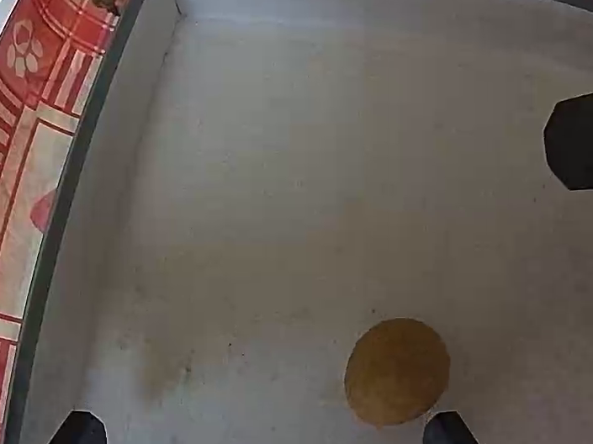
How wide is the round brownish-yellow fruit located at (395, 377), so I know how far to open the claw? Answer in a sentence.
The true width of the round brownish-yellow fruit located at (395, 377) is 26 mm.
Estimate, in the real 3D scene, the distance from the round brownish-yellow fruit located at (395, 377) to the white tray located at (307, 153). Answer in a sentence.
The actual distance between the round brownish-yellow fruit located at (395, 377) and the white tray located at (307, 153) is close to 73 mm.
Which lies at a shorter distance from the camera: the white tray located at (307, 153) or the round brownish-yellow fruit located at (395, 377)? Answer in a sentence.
In this photo, of the white tray located at (307, 153) and the round brownish-yellow fruit located at (395, 377), the one closer to the camera is the round brownish-yellow fruit.
